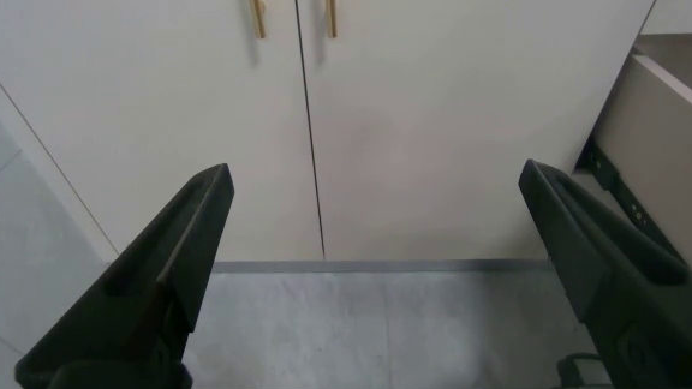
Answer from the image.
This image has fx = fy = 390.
Which is nearer in depth, the point at (316, 197) or the point at (324, 89)? Answer in JSON. Answer: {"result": "point at (324, 89)"}
What's the distance to the cabinet doors at (447, 93) from the camera position? Report lengths in inches. Answer in JSON. Answer: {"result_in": 19.8}
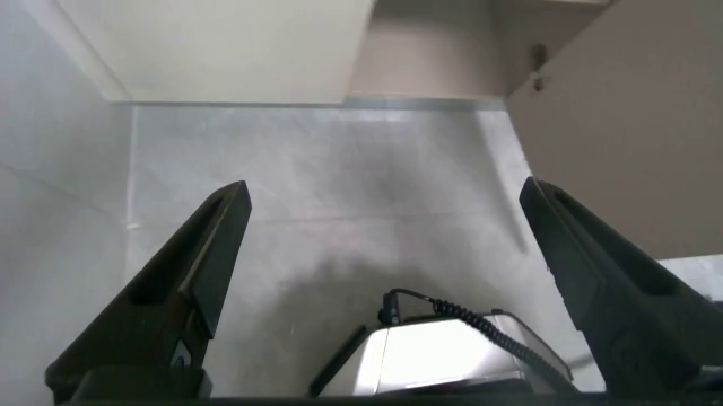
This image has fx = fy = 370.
Which is nearer in depth, the floor at (384, 197) or the point at (261, 65)? Answer in JSON. Answer: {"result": "point at (261, 65)"}
What's the distance to the point at (94, 27) from the camera position? Report lengths in inches. Answer in JSON. Answer: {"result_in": 18.8}
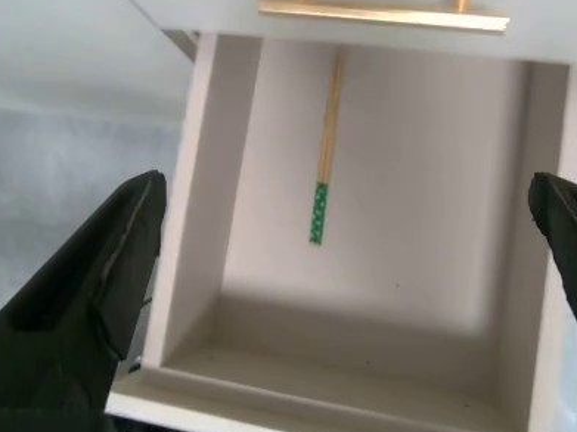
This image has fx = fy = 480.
Which is nearer in depth, the point at (83, 0) or the open drawer at (437, 289)? Answer in JSON. Answer: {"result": "point at (83, 0)"}
What's the distance to the point at (542, 394) from the camera position? Report lengths in inches. Answer in JSON. Answer: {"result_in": 15.3}
